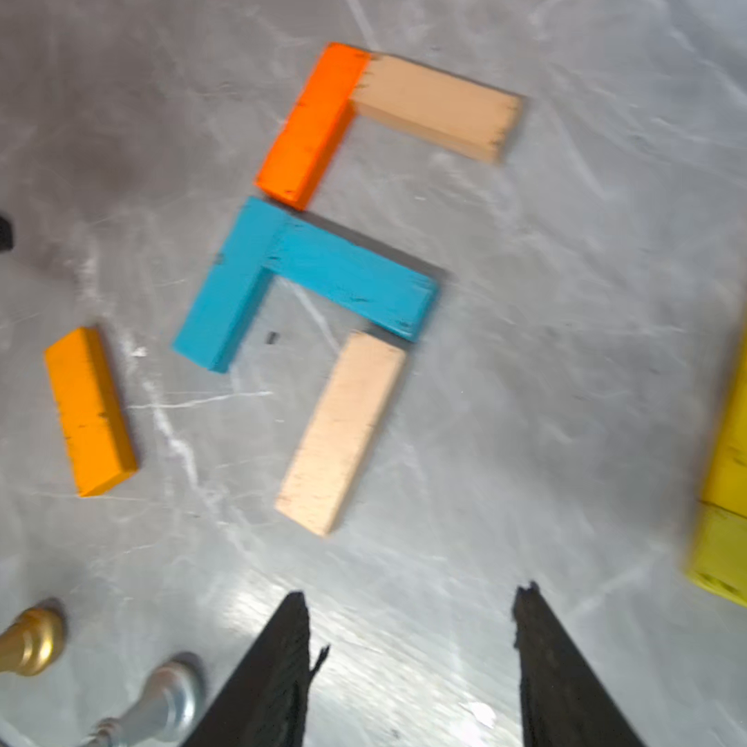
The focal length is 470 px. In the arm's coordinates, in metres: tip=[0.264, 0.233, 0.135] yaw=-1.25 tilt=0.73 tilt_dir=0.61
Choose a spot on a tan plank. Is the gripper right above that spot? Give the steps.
Tan plank: at (347, 415)
Going straight down, the gripper lands at: (483, 537)
Gap right in the picture ≈ -0.062 m
Gap up in the picture ≈ 0.051 m
Picture right, in the arm's axes = (cos(yaw), sin(yaw)) = (cos(-1.25), sin(-1.25)) = (0.315, -0.949)
Picture up, in the arm's axes = (-sin(yaw), cos(yaw)) = (0.949, 0.315)
Move = gap right × picture right + gap up × picture up = -0.062 × (0.315, -0.949) + 0.051 × (0.949, 0.315) = (0.029, 0.075) m
Goal = tip + move = (0.264, 0.233) + (0.029, 0.075) = (0.293, 0.308) m
Length of the move = √(0.029² + 0.075²) = 0.080 m
Lined up (within 0.02 m)? 0.080 ≥ 0.02, so no
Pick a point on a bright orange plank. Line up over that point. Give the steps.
Bright orange plank: at (102, 458)
Going straight down, the gripper lands at: (483, 537)
Gap right in the picture ≈ -0.200 m
Gap up in the picture ≈ 0.032 m
Picture right, in the arm's axes = (cos(yaw), sin(yaw)) = (cos(-1.25), sin(-1.25)) = (0.315, -0.949)
Picture up, in the arm's axes = (-sin(yaw), cos(yaw)) = (0.949, 0.315)
Move = gap right × picture right + gap up × picture up = -0.200 × (0.315, -0.949) + 0.032 × (0.949, 0.315) = (-0.033, 0.200) m
Goal = tip + move = (0.264, 0.233) + (-0.033, 0.200) = (0.231, 0.433) m
Length of the move = √((-0.033)² + 0.200²) = 0.203 m
Lined up before the move (within 0.02 m)? 0.203 ≥ 0.02, so no
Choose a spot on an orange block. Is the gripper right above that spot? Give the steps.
Orange block: at (300, 153)
Going straight down, the gripper lands at: (483, 537)
Gap right in the picture ≈ -0.093 m
Gap up in the picture ≈ 0.185 m
Picture right, in the arm's axes = (cos(yaw), sin(yaw)) = (cos(-1.25), sin(-1.25)) = (0.315, -0.949)
Picture up, in the arm's axes = (-sin(yaw), cos(yaw)) = (0.949, 0.315)
Move = gap right × picture right + gap up × picture up = -0.093 × (0.315, -0.949) + 0.185 × (0.949, 0.315) = (0.146, 0.147) m
Goal = tip + move = (0.264, 0.233) + (0.146, 0.147) = (0.410, 0.380) m
Length of the move = √(0.146² + 0.147²) = 0.207 m
Lined up (within 0.02 m)? 0.207 ≥ 0.02, so no
